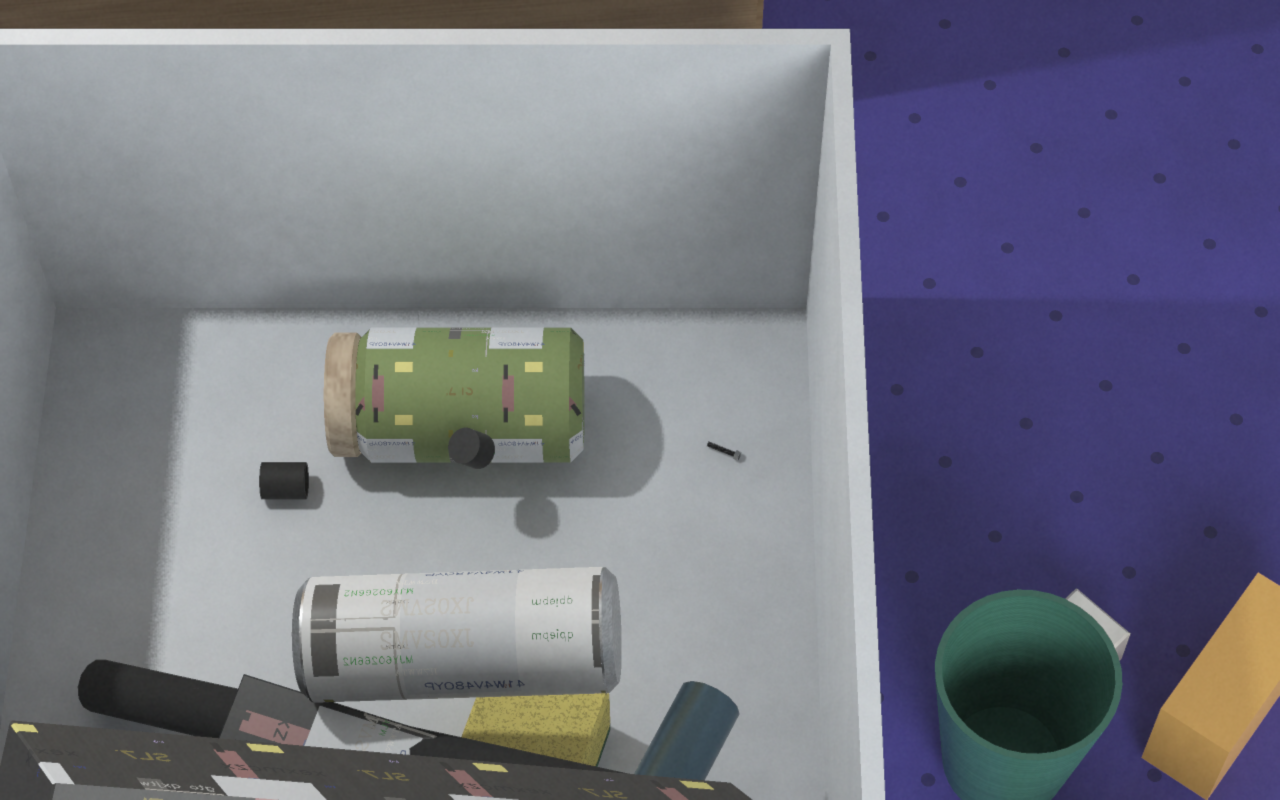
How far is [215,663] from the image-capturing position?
4.209ft

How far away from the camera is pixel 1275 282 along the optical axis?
139.3 cm

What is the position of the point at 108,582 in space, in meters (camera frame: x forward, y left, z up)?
(1.305, 0.256, -0.088)

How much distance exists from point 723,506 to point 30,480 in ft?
1.113

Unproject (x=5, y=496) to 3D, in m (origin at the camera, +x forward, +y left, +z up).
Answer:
(1.276, 0.299, -0.045)

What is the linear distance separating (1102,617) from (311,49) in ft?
1.466

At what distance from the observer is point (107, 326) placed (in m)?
1.378

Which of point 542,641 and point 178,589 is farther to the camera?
point 178,589

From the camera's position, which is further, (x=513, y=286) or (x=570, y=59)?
(x=513, y=286)

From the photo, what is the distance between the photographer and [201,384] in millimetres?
1361

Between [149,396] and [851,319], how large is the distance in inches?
16.08

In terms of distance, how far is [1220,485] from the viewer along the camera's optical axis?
133.3 cm

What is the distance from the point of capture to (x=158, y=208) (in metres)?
1.307

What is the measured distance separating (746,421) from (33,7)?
0.401m

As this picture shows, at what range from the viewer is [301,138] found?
125.7 centimetres

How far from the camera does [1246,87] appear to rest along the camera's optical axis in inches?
57.32

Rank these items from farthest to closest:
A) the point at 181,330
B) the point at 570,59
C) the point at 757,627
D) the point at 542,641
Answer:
the point at 181,330 → the point at 757,627 → the point at 570,59 → the point at 542,641
